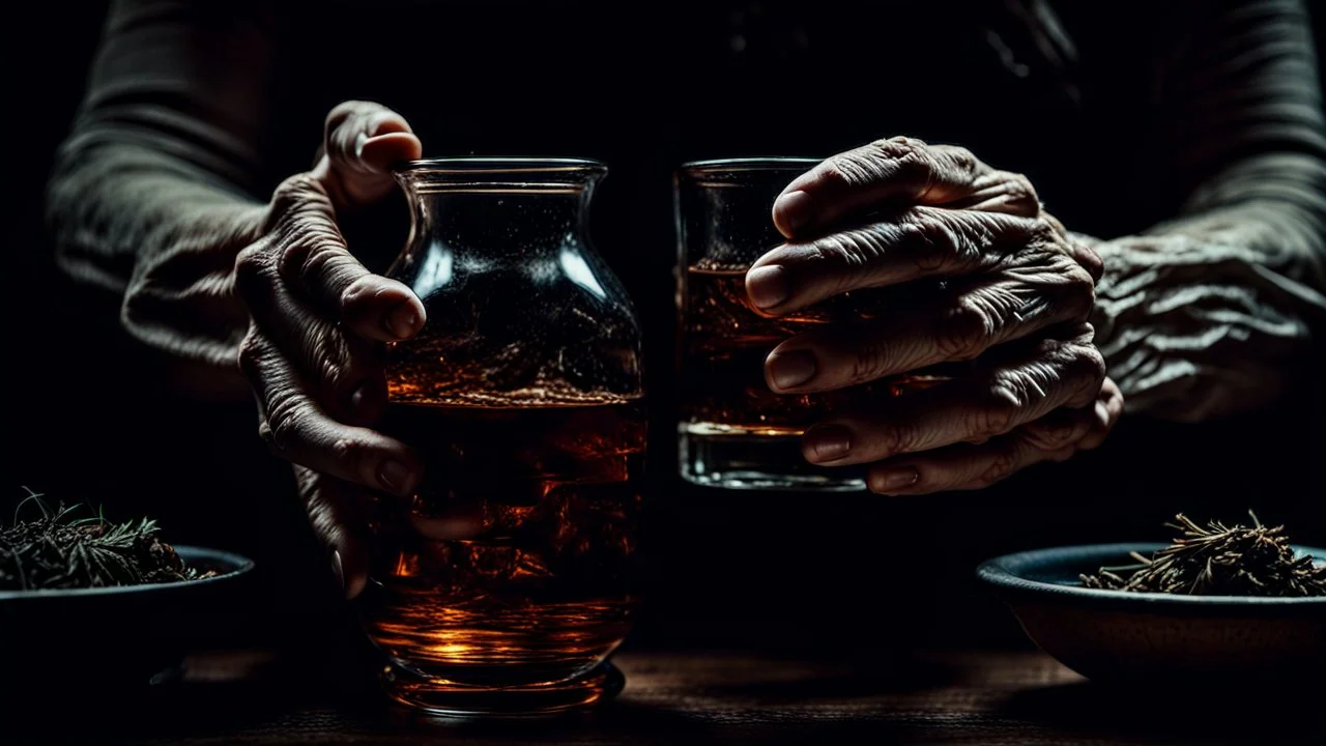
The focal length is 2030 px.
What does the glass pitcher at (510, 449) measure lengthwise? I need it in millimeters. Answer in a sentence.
I'd say 200 mm.
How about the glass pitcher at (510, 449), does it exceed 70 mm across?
yes
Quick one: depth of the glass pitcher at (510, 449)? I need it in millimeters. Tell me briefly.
Approximately 722 mm.
